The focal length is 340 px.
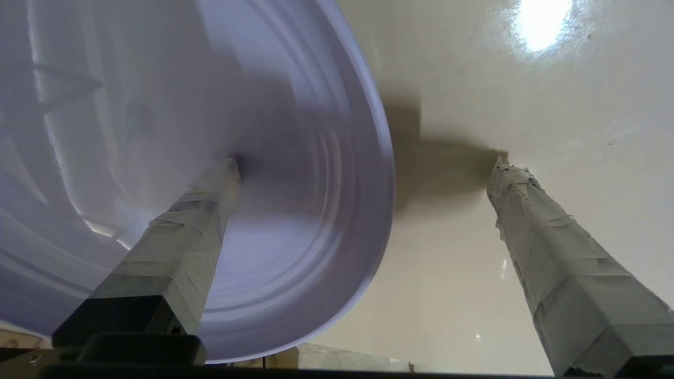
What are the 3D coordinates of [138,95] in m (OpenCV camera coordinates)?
(-0.090, -0.044, 0.153)

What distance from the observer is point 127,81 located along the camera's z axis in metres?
0.148

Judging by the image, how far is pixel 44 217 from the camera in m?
0.163

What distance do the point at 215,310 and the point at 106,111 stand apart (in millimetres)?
112

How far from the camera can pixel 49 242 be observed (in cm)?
16.3

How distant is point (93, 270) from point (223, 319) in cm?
6.9

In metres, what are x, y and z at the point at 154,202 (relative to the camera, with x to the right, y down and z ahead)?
(-0.096, 0.006, 0.178)

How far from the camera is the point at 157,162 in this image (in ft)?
0.566

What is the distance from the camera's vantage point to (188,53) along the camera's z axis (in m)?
0.140

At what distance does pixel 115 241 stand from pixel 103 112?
6.6 centimetres

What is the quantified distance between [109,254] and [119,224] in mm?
16

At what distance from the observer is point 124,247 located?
179mm

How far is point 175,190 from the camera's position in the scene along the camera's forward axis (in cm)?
17.7

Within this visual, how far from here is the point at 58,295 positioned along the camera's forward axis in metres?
0.161

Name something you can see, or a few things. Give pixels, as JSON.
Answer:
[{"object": "plate", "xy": [295, 200]}]
